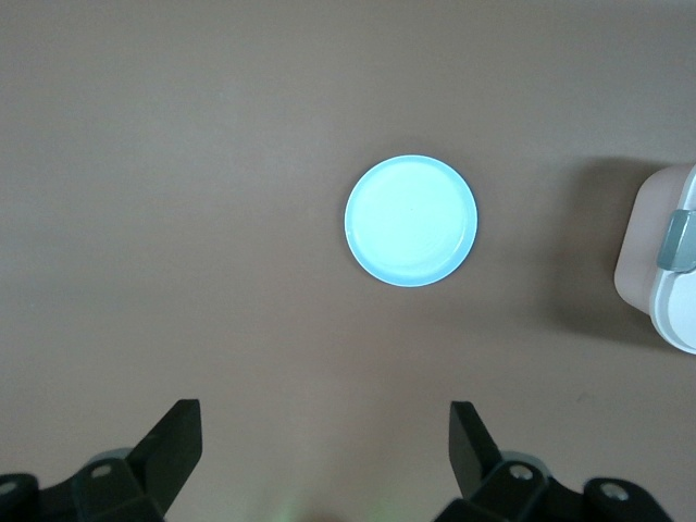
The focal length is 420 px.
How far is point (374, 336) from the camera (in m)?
0.646
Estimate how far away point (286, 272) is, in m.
0.639
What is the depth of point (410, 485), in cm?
68.4
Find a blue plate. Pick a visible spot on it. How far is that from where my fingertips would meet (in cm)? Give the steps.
Where the fingertips would meet: at (324, 425), depth ~ 16.4 cm
Blue plate: at (411, 218), depth ~ 60.7 cm
Forward = object depth - fingertip depth = 60.7 - 16.4 = 44.3 cm
Right of the fingertips ~ 9.7 cm
Down from the fingertips ~ -13.1 cm
Total distance = sqrt(forward**2 + right**2 + down**2) = sqrt(44.3**2 + 9.7**2 + (-13.1)**2) = 47.2 cm
